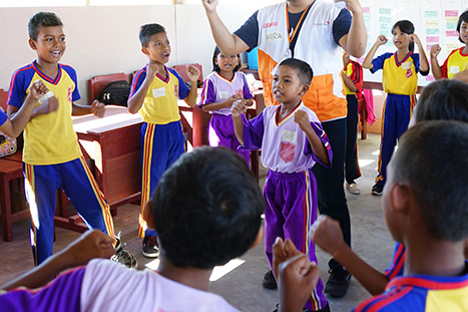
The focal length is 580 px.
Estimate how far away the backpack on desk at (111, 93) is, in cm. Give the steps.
Opposite edges: (98, 93), (129, 93)
Physical size ≈ 30.5 cm
Apparent size = 129 − 98 = 31 px
Depth = focal length × physical size / apparent size = 580 × 30.5 / 31 = 570.6 cm
